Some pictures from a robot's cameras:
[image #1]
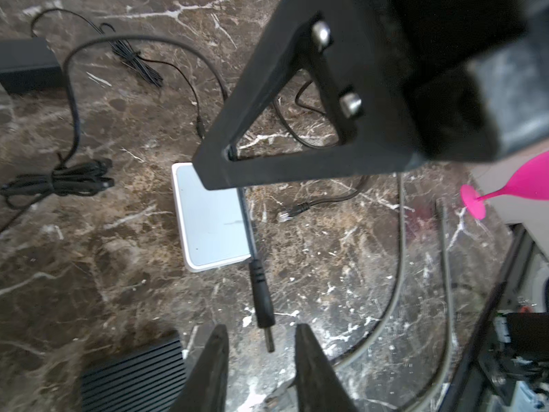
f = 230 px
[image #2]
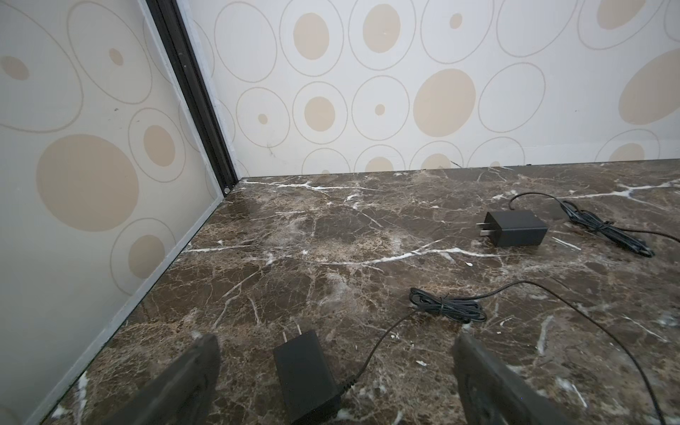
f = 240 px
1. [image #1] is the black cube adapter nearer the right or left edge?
left
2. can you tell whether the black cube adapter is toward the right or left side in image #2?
right
